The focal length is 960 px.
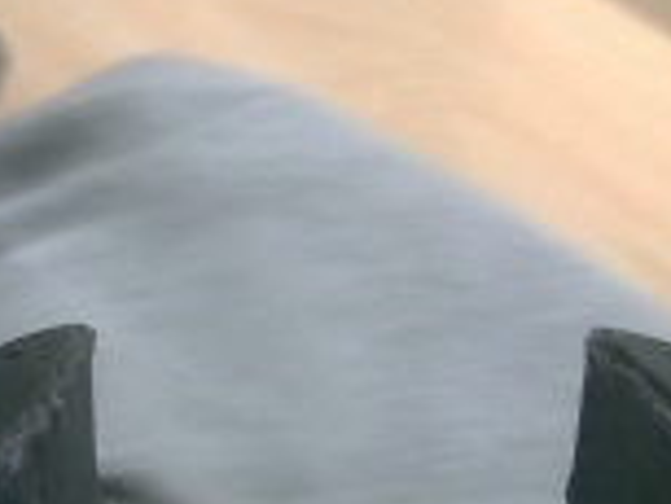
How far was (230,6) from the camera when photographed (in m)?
0.315

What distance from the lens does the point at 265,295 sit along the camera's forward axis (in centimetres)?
20.3

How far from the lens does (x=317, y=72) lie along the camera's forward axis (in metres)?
0.292

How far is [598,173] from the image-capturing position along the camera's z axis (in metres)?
0.266

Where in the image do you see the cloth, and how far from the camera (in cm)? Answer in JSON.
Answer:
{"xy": [309, 265], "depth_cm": 20.7}

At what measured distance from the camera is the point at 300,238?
212 millimetres

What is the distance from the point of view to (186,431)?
0.184 meters

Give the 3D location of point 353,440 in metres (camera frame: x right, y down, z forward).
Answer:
(0.003, 0.036, 0.181)

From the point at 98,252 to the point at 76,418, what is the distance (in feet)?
0.441

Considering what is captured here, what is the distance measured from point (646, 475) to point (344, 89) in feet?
0.694

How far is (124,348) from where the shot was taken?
199mm

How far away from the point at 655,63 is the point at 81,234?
0.598ft

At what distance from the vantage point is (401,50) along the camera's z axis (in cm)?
30.2

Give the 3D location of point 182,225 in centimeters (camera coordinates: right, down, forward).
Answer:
(-3.5, -0.6, 21.7)
